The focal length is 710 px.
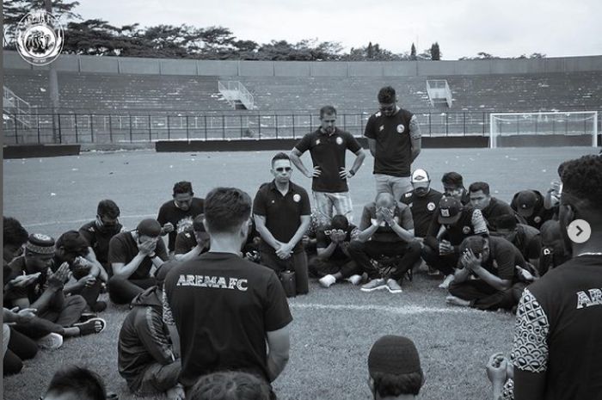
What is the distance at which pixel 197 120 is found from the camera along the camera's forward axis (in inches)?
1927

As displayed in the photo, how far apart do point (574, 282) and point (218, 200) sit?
1.78 m

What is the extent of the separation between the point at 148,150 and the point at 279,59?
38.1 m

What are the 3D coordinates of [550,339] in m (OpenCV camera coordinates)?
(0.95, 0.53, 2.72)

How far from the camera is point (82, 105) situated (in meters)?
50.0

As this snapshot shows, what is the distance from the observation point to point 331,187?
1070 centimetres

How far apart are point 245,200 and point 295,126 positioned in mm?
47444

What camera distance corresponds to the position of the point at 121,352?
5.68 metres

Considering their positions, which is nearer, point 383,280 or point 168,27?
point 383,280

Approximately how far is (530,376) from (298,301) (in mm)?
5880

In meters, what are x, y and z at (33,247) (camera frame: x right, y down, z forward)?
(-2.61, 0.46, 6.95)

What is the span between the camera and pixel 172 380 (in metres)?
5.43

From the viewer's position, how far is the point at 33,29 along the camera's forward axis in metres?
38.8

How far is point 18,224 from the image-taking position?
20.3 ft

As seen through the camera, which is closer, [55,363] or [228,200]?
[228,200]

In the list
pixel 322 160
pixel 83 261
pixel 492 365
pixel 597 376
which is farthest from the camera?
pixel 322 160

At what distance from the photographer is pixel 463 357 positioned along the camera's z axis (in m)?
6.19

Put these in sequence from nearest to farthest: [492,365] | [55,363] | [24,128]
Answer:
[492,365] → [55,363] → [24,128]

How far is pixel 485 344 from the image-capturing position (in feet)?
21.6

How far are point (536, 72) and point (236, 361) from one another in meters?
63.8

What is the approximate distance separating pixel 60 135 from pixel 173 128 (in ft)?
32.0

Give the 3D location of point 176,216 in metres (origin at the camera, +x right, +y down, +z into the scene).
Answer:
(-1.71, 0.22, 9.79)

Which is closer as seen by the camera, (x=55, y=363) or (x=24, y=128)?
(x=55, y=363)
